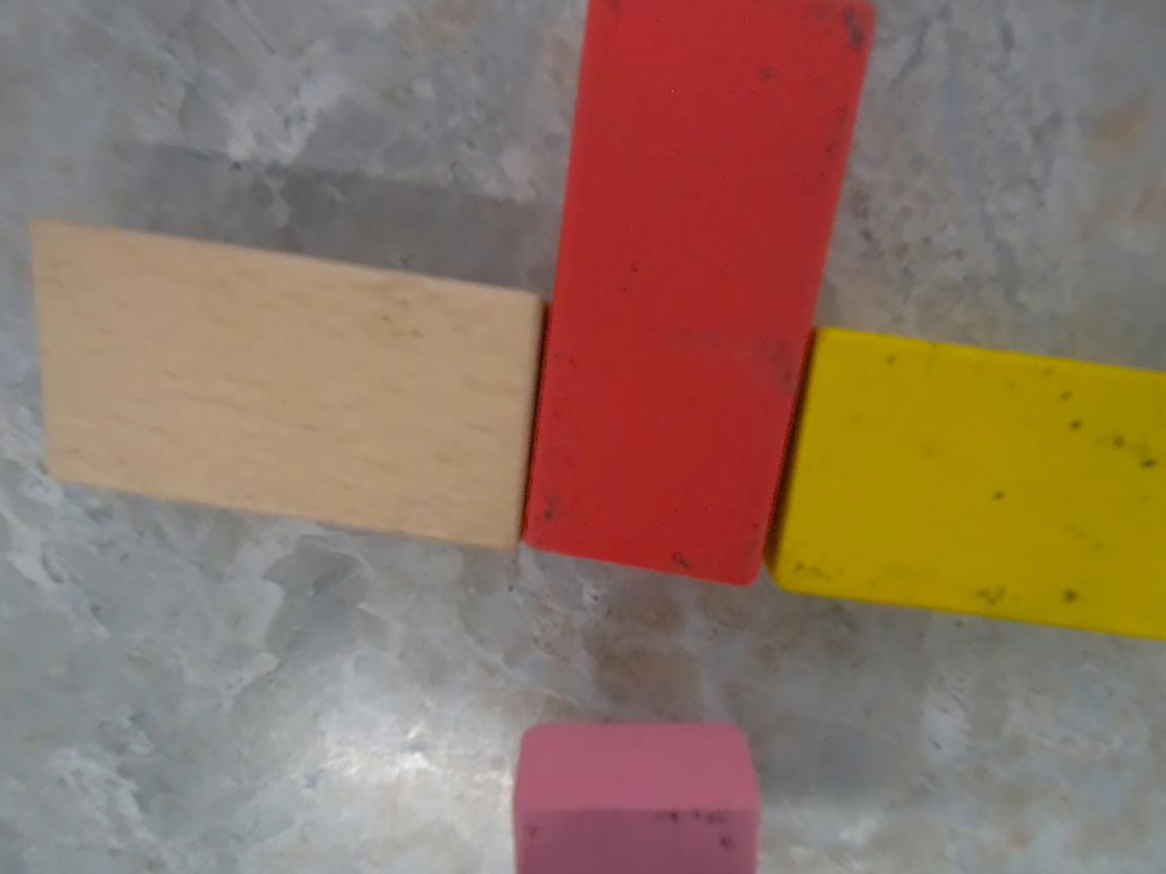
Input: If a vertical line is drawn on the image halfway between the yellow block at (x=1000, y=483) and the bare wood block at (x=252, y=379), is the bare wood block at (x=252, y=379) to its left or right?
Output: Left
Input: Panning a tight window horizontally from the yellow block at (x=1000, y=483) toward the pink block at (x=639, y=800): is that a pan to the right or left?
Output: Left
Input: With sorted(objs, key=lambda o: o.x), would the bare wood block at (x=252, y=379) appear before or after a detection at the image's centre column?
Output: Before
